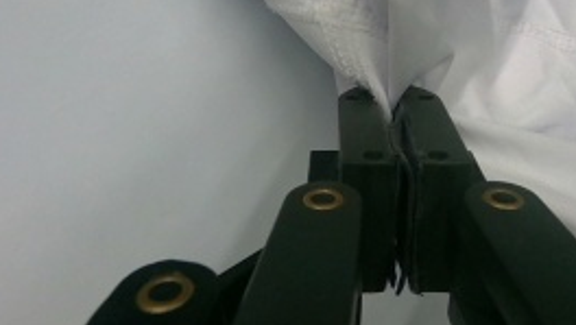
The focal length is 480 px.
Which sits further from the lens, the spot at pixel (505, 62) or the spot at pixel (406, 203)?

The spot at pixel (505, 62).

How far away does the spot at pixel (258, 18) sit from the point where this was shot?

14.8cm.

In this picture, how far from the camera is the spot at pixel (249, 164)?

12.7cm.

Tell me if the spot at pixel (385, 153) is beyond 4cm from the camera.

Yes.

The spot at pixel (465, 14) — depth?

13.2cm.

